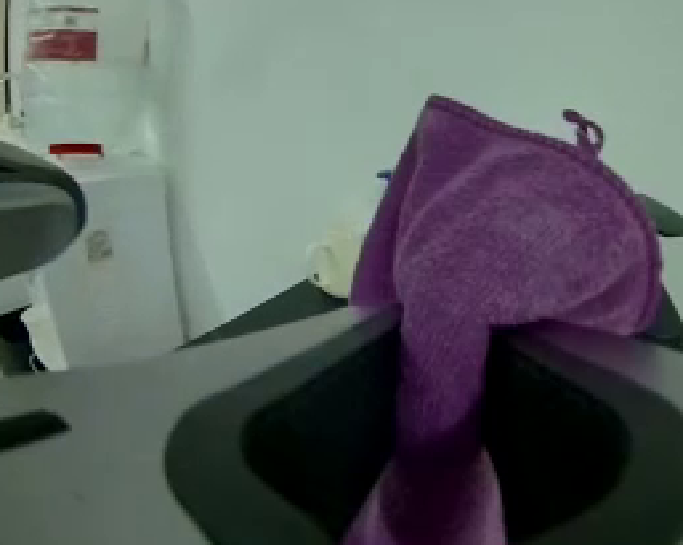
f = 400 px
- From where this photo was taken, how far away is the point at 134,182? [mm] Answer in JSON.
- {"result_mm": 849}
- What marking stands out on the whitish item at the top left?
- A red band
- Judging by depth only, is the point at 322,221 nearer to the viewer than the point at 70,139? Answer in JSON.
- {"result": true}
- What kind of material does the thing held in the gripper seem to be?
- Soft, fuzzy fabric
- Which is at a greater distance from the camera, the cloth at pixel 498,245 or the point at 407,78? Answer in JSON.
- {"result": "point at 407,78"}
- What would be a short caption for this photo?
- Gripper holding a purple cloth
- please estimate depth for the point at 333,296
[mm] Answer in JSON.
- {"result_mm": 578}
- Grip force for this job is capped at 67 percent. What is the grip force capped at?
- The grip force is capped at 67 percent.
